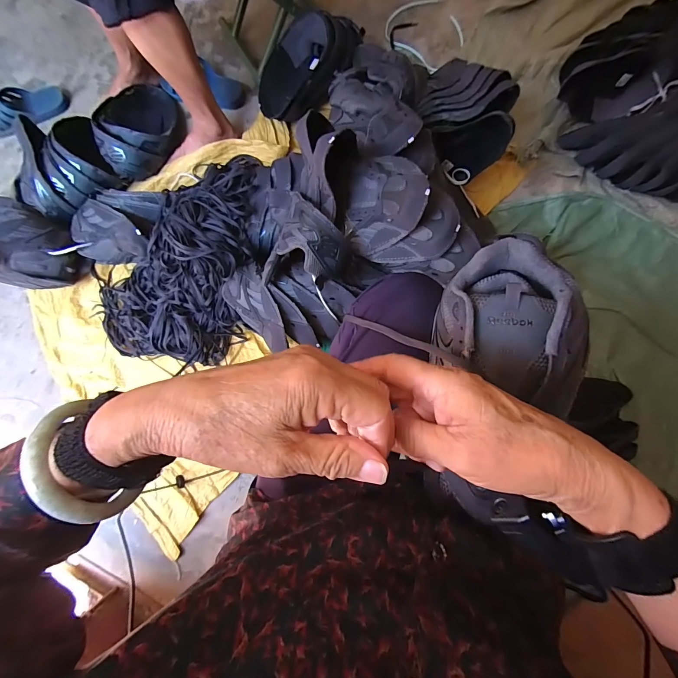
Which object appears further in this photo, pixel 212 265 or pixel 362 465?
pixel 212 265

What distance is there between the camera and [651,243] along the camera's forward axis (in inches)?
32.74

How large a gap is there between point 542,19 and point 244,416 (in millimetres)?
1308

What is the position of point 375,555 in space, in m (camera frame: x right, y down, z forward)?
(0.027, 0.162, 0.248)

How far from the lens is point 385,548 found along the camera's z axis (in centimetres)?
25.3

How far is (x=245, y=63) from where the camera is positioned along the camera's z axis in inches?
37.53

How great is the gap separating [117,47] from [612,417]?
1428mm

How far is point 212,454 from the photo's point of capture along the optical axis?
0.541 ft

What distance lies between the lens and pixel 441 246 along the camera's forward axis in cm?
53.9

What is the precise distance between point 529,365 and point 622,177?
85.3 cm

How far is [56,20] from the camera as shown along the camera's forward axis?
41.90 inches

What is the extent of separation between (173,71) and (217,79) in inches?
8.84

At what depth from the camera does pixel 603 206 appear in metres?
0.841

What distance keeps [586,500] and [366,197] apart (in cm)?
51.0

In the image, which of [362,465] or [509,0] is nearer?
[362,465]

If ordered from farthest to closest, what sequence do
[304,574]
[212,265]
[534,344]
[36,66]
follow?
[36,66]
[212,265]
[534,344]
[304,574]

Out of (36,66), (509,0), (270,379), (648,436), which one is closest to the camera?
(270,379)

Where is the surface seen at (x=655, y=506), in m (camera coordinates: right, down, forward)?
(0.160, 0.084, 0.167)

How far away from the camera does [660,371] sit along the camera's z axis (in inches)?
30.88

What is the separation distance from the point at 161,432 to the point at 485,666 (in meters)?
0.227

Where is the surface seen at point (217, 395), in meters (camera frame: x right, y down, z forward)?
(-0.062, 0.029, 0.169)

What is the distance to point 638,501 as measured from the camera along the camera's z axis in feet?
0.548

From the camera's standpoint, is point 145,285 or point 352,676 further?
point 145,285
